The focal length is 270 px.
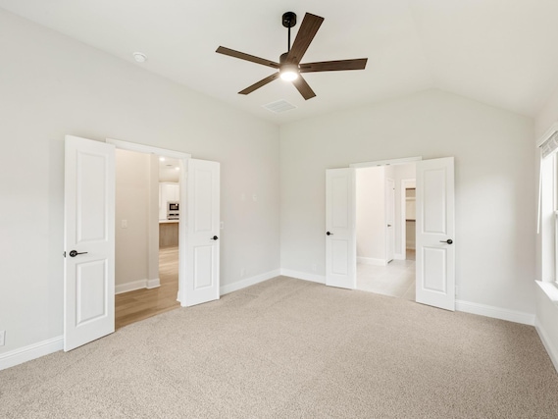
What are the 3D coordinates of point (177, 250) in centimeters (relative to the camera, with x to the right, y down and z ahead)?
(-318, 128, 819)

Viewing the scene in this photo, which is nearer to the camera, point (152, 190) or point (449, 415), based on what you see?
point (449, 415)

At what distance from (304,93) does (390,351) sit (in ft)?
8.97

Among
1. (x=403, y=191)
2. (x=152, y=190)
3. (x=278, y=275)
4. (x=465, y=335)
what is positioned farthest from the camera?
(x=403, y=191)

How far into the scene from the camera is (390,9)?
2373 mm

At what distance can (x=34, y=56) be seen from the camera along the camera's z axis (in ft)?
8.07

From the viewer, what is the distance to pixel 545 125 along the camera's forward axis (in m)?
2.91

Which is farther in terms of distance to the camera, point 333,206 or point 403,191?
point 403,191

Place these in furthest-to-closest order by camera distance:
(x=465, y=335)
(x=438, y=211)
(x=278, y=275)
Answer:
(x=278, y=275) > (x=438, y=211) > (x=465, y=335)

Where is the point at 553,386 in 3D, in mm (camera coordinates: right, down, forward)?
(2142, 1382, 2208)

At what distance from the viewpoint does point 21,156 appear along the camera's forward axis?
7.75 feet

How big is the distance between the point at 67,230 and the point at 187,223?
1457 mm

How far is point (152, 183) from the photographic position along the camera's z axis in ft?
15.0

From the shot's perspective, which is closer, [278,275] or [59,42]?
[59,42]

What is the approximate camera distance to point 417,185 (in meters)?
4.05

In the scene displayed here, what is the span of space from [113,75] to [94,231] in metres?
1.82

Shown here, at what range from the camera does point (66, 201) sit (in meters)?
2.52

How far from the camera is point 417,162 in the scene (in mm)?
4051

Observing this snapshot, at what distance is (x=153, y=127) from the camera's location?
3456 mm

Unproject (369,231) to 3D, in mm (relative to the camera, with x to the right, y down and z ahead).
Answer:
(2276, 551, 6949)

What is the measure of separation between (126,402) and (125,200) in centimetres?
331

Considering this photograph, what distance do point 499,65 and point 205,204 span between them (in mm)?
3667

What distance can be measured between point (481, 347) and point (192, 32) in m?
4.26
